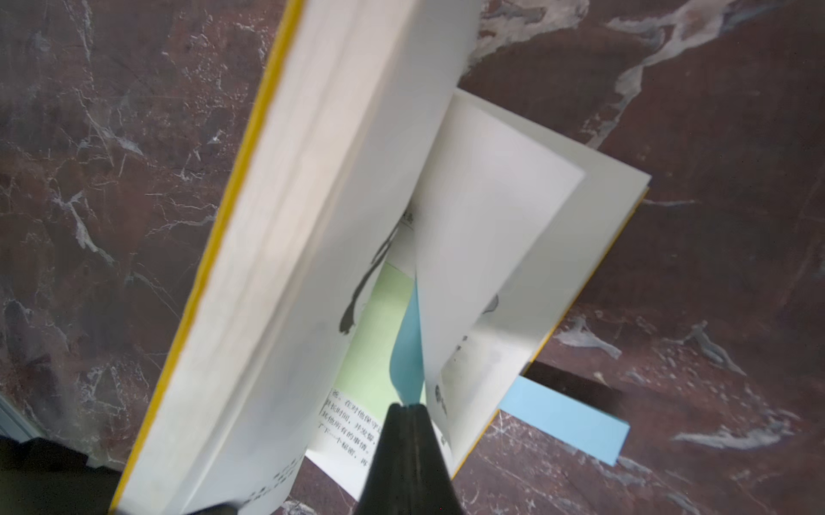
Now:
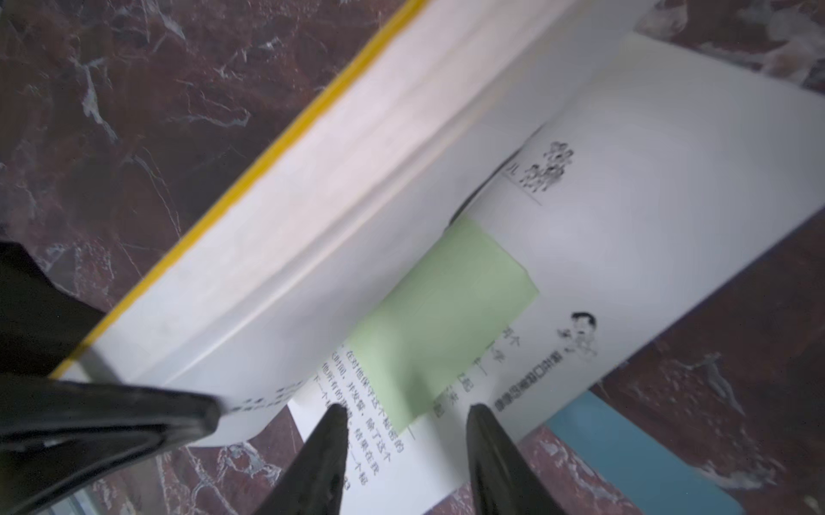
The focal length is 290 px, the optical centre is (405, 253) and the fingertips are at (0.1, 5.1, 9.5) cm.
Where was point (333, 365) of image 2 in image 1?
[336, 415]
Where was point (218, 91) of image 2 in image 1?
[185, 194]
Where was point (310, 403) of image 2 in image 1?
[328, 449]
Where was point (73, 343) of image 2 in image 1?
[104, 512]
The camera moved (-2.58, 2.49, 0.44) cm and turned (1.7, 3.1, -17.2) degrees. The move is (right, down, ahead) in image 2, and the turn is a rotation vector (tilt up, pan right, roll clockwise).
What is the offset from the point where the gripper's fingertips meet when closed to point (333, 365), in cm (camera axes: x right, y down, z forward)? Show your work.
In image 1: (336, 415)
Lens distortion: small, but non-square pixels can throw off triangulation
Depth by eye ≈ 14.9 cm
Right of the camera ≈ -3.7 cm
Down from the camera ≈ 5.4 cm
Offset = (right, down, depth) − fingertips = (-3.7, 5.4, 14.9) − (0.1, 5.1, 9.5) = (-3.8, 0.3, 5.4) cm
Would closing now pinch that exact spot? no
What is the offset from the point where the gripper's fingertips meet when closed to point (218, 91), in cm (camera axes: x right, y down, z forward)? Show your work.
In image 1: (185, 194)
Lens distortion: small, but non-square pixels can throw off triangulation
Depth by eye ≈ 21.4 cm
Right of the camera ≈ -13.9 cm
Down from the camera ≈ -11.1 cm
Offset = (right, down, depth) − fingertips = (-13.9, -11.1, 21.4) − (0.1, 5.1, 9.5) = (-14.0, -16.2, 11.9) cm
Would closing now pinch that exact spot? no
